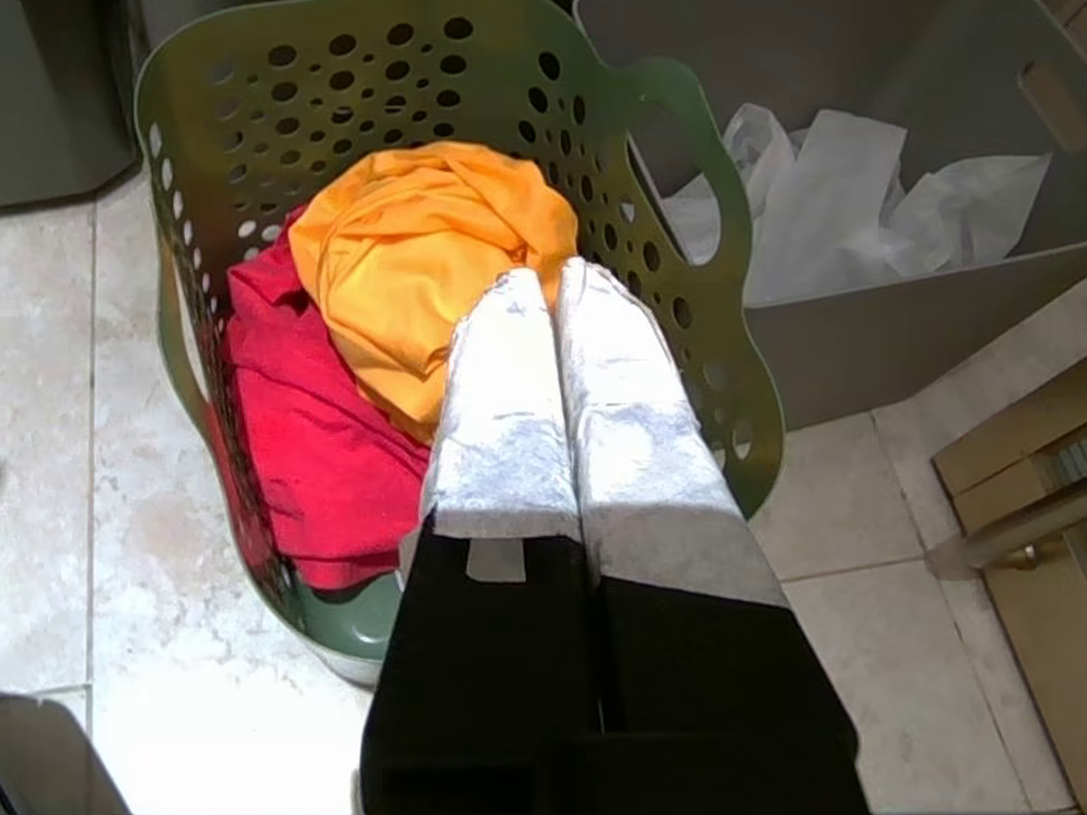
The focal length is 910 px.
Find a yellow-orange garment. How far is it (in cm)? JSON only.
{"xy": [444, 213], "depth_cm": 57.6}
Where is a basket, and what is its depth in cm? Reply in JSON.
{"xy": [286, 86], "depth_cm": 60.2}
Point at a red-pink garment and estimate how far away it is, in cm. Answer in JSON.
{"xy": [337, 464], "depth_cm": 59.8}
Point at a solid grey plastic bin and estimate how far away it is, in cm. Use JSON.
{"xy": [914, 41], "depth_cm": 74.5}
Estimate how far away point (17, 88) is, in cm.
68.0
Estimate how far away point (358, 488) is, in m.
0.601
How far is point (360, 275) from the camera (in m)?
0.569
